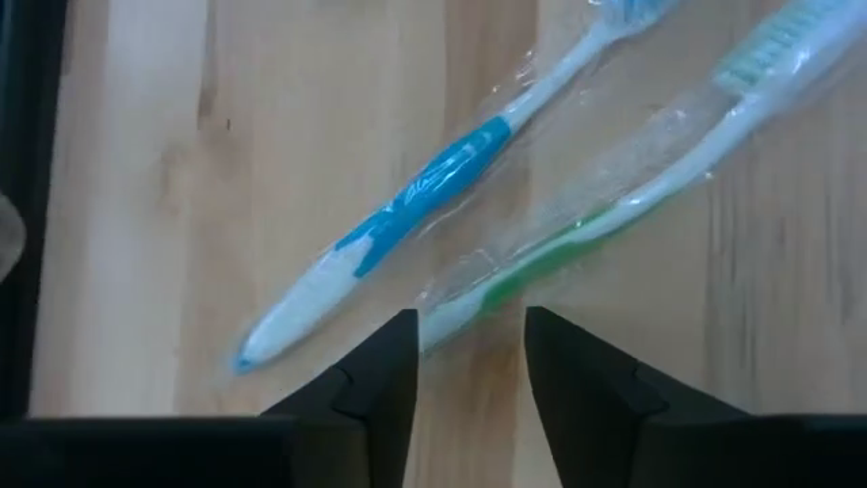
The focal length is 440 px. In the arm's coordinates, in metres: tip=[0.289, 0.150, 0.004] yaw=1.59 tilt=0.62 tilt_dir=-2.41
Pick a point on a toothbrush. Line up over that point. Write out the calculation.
Toothbrush: at (455, 168)
Spot straight below the gripper: (494, 321)
Offset right in the picture: about -0.007 m
Offset up in the picture: about 0.042 m
Picture right, in the arm's axes = (cos(yaw), sin(yaw)) = (cos(1.59), sin(1.59)) = (-0.019, 1.000)
Picture up, in the arm's axes = (-sin(yaw), cos(yaw)) = (-1.000, -0.019)
Move = offset right * picture right + offset up * picture up = -0.007 * (-0.019, 1.000) + 0.042 * (-1.000, -0.019) = (-0.042, -0.008) m
Target = tip + move = (0.289, 0.150) + (-0.042, -0.008) = (0.247, 0.142) m
Distance to move = sqrt((-0.042)^2 + (-0.008)^2) = 0.043 m
Lined up before the move (within 0.02 m)? 0.043 >= 0.02, so no
